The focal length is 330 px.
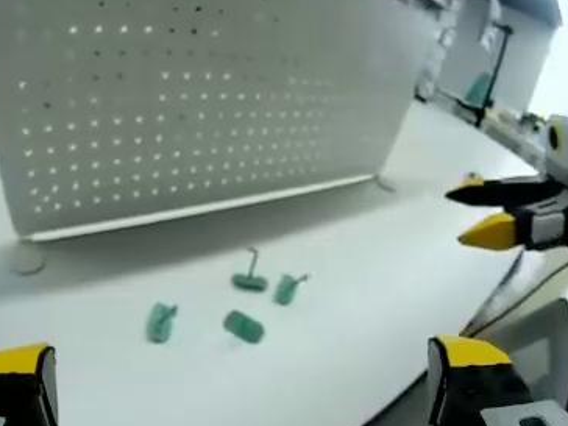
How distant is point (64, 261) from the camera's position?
0.331 metres

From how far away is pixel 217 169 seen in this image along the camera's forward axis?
0.452m

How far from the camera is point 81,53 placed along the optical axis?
24.7 cm

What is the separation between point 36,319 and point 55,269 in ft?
0.242

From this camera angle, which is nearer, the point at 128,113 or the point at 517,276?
the point at 128,113

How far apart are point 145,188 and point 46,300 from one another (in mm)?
190

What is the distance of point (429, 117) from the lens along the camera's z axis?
1.542m

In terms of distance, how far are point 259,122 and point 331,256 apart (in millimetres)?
218

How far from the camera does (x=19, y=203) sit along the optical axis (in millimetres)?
292

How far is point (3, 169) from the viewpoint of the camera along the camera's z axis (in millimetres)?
258

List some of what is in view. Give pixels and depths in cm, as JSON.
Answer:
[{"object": "white table", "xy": [359, 262], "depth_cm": 49.0}, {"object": "white perforated mounting plate", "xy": [186, 75], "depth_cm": 33.7}]

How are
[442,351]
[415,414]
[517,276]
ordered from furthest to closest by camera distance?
[517,276]
[415,414]
[442,351]

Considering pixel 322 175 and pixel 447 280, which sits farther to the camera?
pixel 322 175

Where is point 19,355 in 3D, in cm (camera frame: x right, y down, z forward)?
(-8.0, 4.7, 7.2)

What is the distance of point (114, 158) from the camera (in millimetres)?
343

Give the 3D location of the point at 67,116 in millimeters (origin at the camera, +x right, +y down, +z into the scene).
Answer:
(-219, -98, 277)

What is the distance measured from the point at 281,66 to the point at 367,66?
0.598 feet

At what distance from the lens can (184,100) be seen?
354 mm
